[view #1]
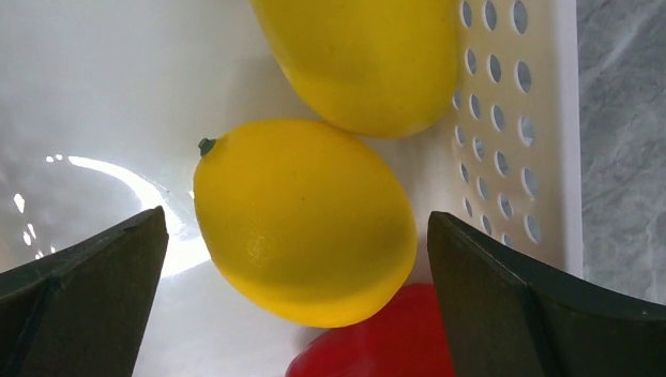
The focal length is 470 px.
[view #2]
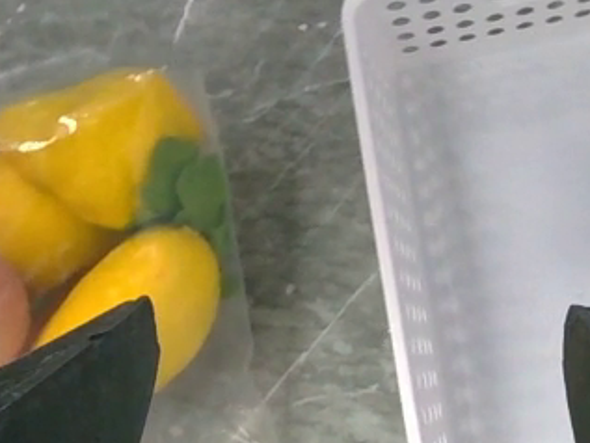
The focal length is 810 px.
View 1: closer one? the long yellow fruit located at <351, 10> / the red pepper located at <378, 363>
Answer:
The long yellow fruit.
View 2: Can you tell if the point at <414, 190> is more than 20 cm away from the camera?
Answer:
Yep.
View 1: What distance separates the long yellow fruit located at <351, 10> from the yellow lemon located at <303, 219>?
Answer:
Approx. 6.2 cm.
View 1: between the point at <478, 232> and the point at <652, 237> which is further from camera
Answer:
The point at <652, 237>.
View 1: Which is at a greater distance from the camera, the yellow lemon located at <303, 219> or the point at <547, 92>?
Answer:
The yellow lemon located at <303, 219>.
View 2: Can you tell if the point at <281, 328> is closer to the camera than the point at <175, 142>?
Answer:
Nope.
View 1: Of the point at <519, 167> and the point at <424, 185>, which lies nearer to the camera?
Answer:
The point at <519, 167>.
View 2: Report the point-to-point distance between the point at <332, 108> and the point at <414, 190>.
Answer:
Approx. 6.5 cm.
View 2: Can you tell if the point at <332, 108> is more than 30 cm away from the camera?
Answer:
Yep.
